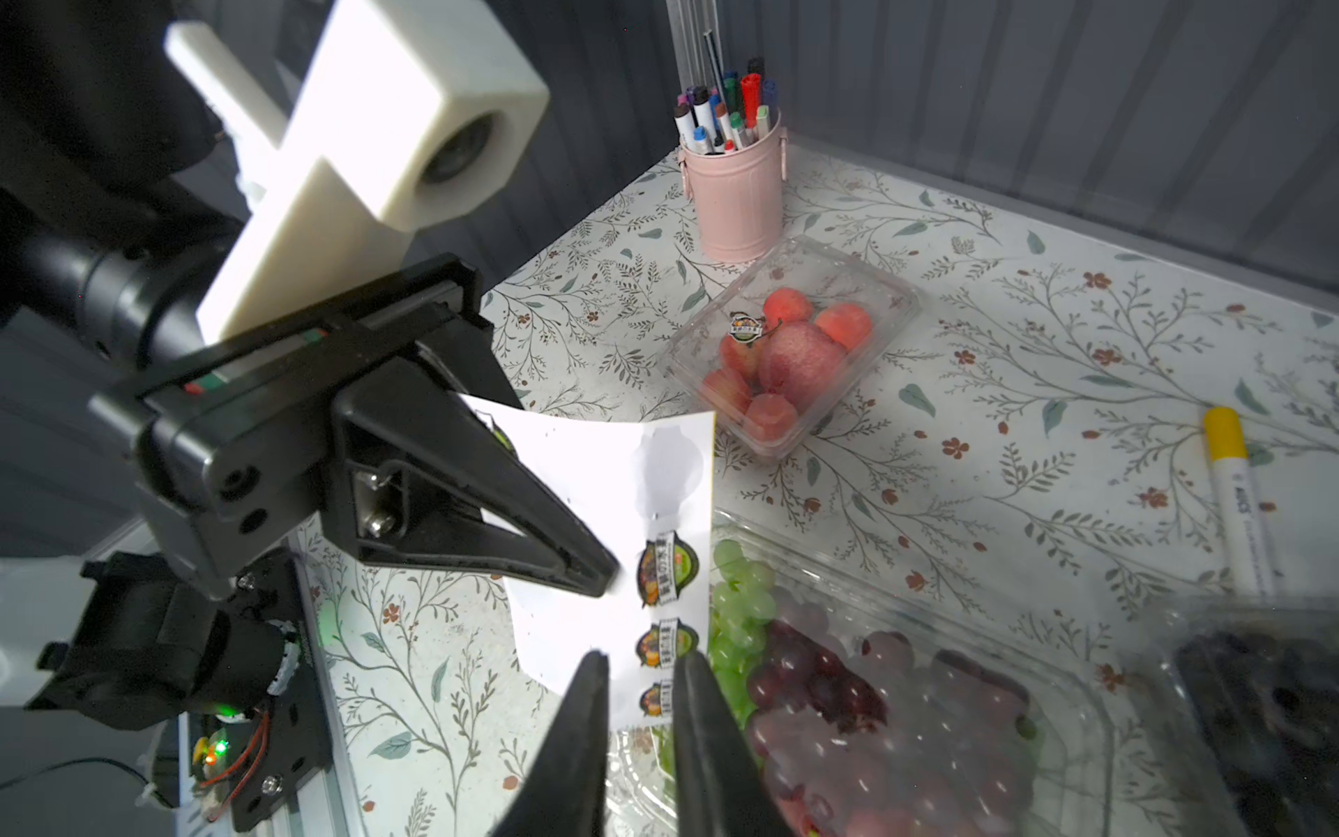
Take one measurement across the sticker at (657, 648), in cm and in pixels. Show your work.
Physical size ≈ 1.6 cm
Endpoints: (641, 661), (687, 626)
Size in pixels = √((687 − 641)² + (661 − 626)²) = 58 px
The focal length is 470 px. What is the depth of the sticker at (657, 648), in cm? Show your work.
Depth = focal length × physical size / size in pixels = 470 × 1.6 / 58 = 13.0 cm
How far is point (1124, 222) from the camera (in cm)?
42.2
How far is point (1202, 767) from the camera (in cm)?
21.4
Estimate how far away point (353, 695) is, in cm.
36.5
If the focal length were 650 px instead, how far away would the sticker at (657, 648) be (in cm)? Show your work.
Depth = focal length × physical size / size in pixels = 650 × 1.6 / 58 = 17.9 cm
